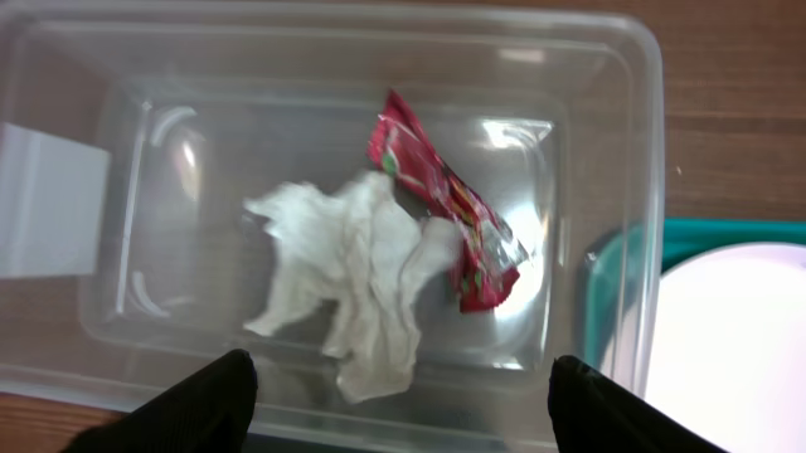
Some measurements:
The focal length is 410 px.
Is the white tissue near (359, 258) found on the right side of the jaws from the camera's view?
No

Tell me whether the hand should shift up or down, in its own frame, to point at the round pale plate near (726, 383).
You'd move down.

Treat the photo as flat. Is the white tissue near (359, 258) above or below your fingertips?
In the photo, the white tissue near (359, 258) is above the fingertips.

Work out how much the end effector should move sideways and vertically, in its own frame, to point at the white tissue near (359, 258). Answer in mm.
You'd move 27 mm to the left and 55 mm down.

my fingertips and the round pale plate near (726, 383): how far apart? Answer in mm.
Approximately 253 mm.

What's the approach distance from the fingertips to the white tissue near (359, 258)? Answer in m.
0.146 m from the fingertips.

